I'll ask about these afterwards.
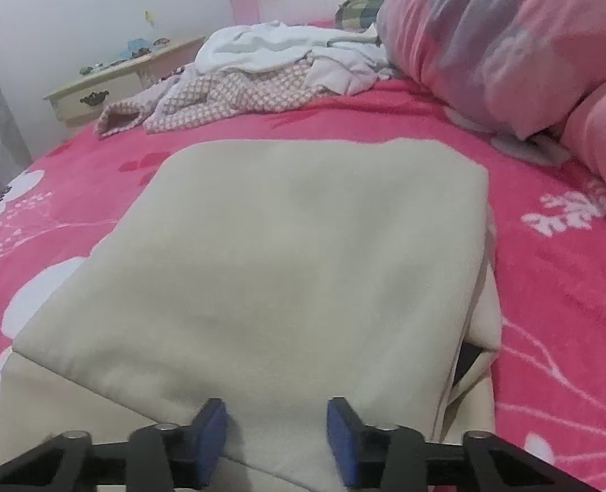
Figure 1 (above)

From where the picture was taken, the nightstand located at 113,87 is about 49.8 in away.
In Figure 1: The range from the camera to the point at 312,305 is 6.2 in.
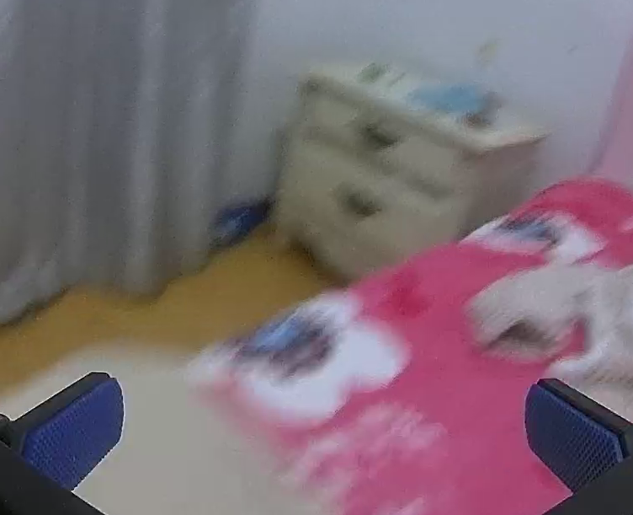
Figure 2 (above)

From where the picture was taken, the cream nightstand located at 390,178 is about 57.0 in away.
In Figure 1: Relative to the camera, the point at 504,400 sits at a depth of 6.5 in.
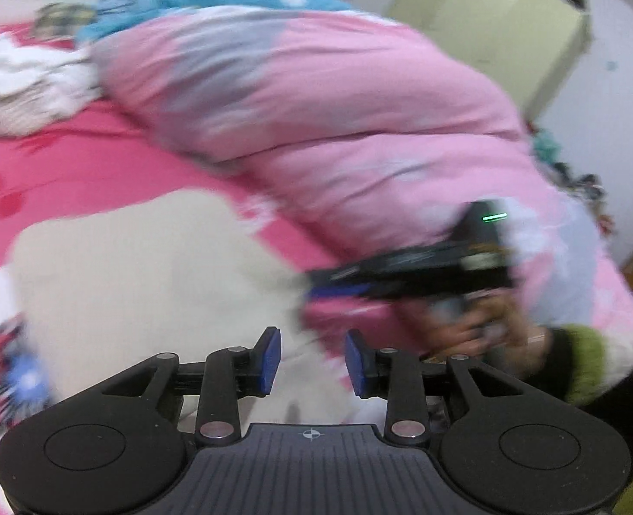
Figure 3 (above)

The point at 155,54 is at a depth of 13.7 in.
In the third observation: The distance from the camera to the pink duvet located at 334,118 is 14.6 in.
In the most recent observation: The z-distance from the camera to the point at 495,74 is 48.4 in.
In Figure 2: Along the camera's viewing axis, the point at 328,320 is 28.2 in out.
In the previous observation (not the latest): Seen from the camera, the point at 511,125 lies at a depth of 56.9 in.
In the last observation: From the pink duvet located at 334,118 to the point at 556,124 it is 65.6 in.
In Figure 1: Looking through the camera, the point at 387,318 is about 5.6 in away.
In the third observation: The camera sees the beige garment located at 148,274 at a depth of 10.1 in.
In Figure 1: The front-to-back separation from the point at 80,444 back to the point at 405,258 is 3.2 in.
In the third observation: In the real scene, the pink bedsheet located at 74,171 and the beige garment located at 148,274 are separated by 8.5 in, point to point.
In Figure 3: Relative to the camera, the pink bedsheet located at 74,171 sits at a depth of 12.5 in.
